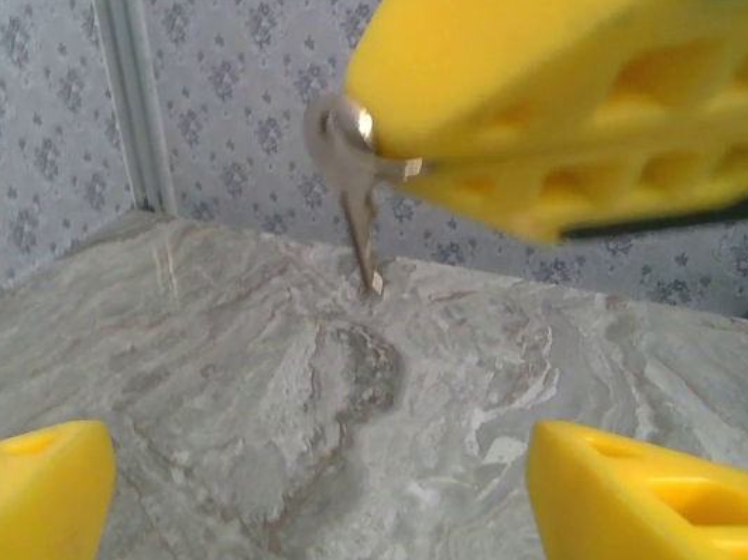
The side-to-side move that centers the gripper on the key located at [359, 210] is 0.005 metres right.
In this image, the depth of the key located at [359, 210] is roughly 0.075 metres.
